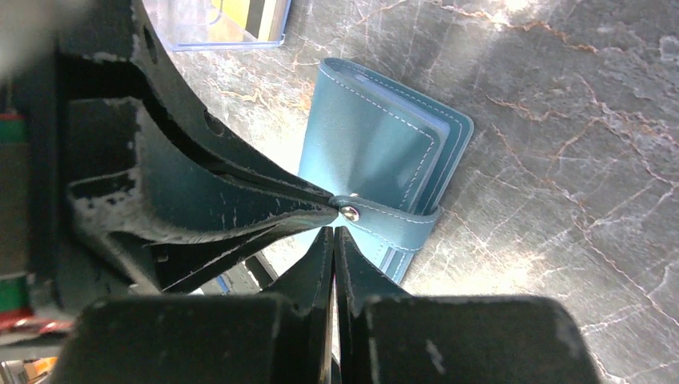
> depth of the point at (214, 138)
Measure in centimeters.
9.8 cm
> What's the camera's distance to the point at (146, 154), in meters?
0.055 m
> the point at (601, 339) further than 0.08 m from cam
yes
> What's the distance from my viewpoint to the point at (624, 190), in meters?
0.112 m
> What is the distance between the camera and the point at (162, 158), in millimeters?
64 mm
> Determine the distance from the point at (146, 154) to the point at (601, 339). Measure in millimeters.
163 mm
